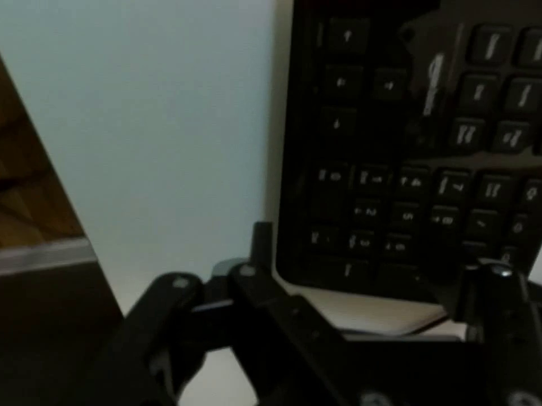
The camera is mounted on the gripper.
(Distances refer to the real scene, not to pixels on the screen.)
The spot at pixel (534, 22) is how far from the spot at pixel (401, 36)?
51 mm

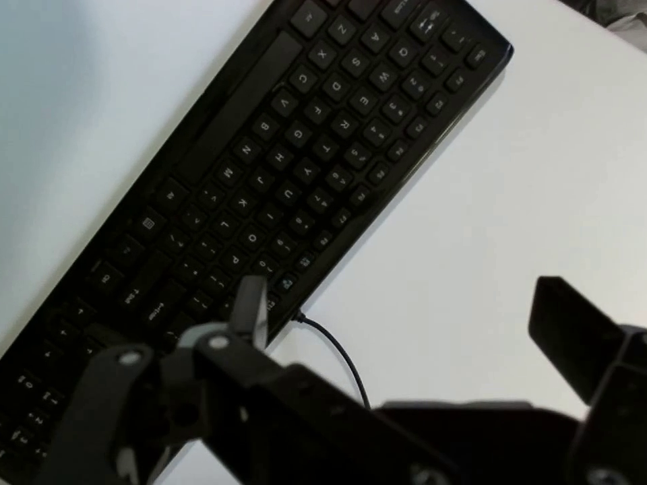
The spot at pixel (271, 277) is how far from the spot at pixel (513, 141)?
186 mm

